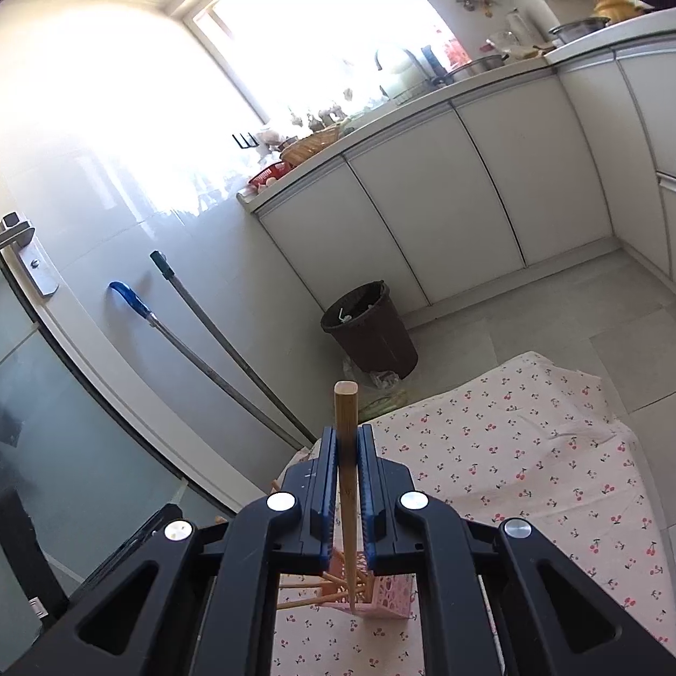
the brown bin real width:
210 millimeters.
viewer distance to the brown bin:
1042 millimeters.
